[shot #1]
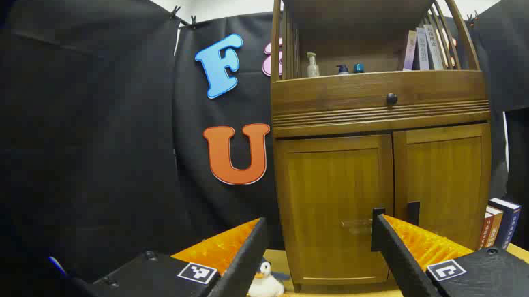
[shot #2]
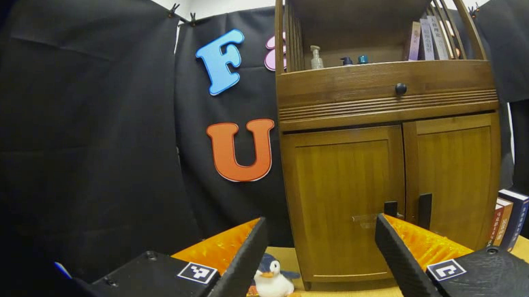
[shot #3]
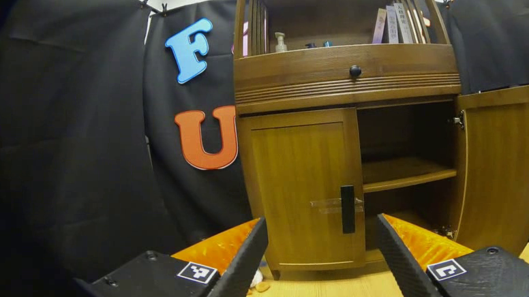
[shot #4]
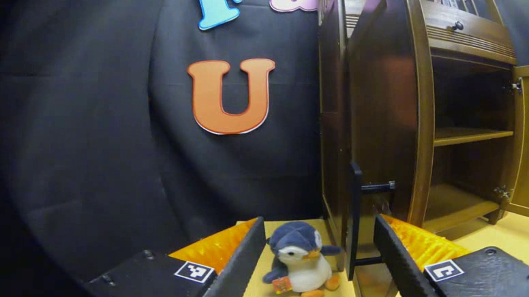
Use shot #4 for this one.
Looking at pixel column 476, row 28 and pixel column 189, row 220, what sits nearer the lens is pixel column 476, row 28.
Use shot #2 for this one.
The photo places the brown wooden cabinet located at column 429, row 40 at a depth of 462 mm.
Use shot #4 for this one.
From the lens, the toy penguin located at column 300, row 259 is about 317 mm away.
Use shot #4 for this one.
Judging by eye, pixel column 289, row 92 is 702 mm from the camera.
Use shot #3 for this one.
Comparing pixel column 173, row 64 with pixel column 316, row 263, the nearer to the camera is pixel column 316, row 263.
